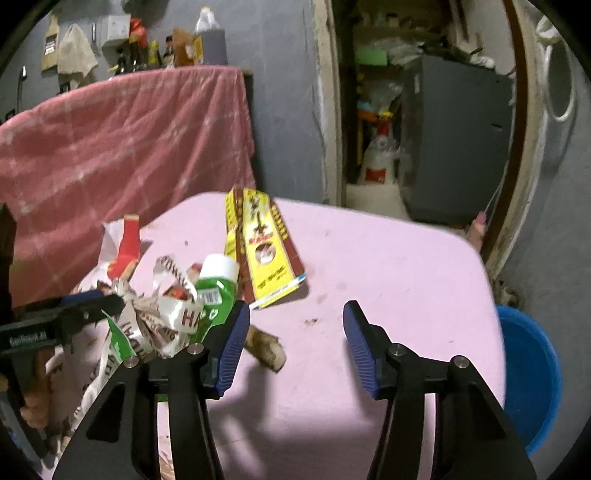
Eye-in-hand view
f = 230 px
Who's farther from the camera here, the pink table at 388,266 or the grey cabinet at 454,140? The grey cabinet
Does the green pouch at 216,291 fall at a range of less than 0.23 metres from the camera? Yes
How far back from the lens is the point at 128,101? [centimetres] 23.8 centimetres
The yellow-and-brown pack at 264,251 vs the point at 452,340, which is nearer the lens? The point at 452,340
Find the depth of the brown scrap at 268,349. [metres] 0.134 metres
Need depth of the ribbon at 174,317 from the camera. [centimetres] 12.4 centimetres
